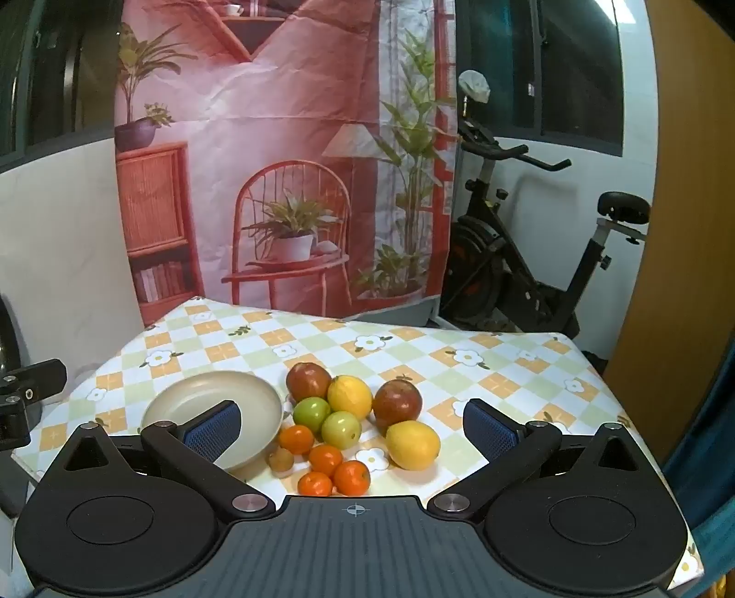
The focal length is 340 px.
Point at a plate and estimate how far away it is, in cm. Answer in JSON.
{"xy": [187, 397], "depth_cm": 45.5}
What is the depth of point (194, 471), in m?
0.07
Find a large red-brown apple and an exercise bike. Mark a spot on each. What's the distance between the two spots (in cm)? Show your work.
Large red-brown apple: at (396, 401), depth ≈ 40.9 cm
Exercise bike: at (488, 277), depth ≈ 141.4 cm
Difference in the image plane ≈ 61.7 cm
Depth difference = 141.4 - 40.9 = 100.5 cm
Straight-line distance = sqrt(difference in the image plane^2 + depth difference^2) = sqrt(61.7^2 + 100.5^2) = 117.9 cm
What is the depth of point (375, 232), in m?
1.25
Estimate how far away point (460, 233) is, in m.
1.47
